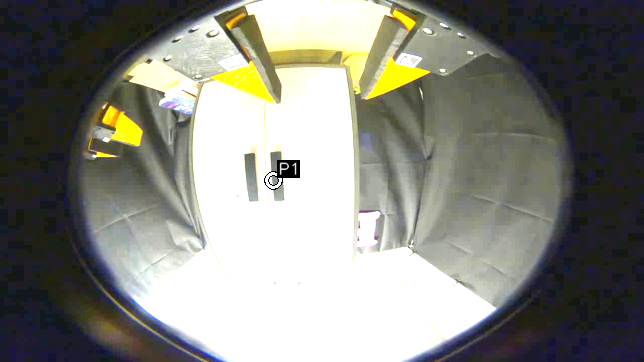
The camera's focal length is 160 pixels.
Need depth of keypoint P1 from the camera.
Keypoint P1 sits about 0.440 m away.
